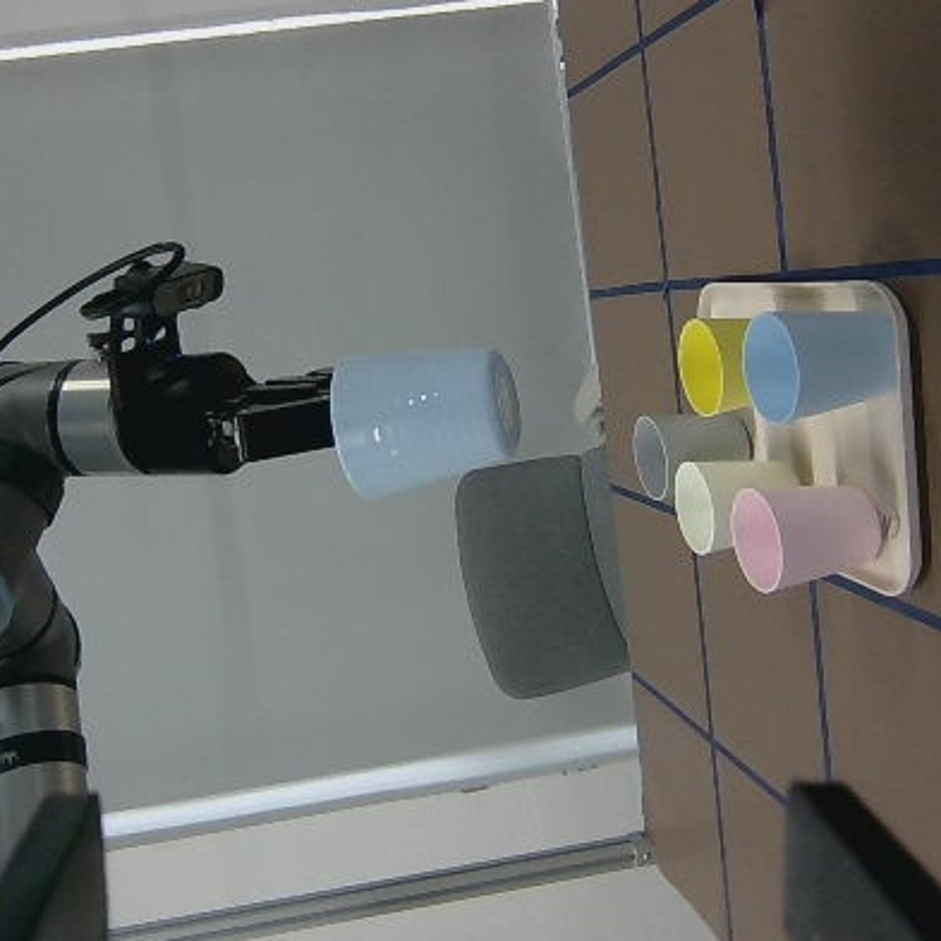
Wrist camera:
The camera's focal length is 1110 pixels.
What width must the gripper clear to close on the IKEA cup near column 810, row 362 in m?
0.07 meters
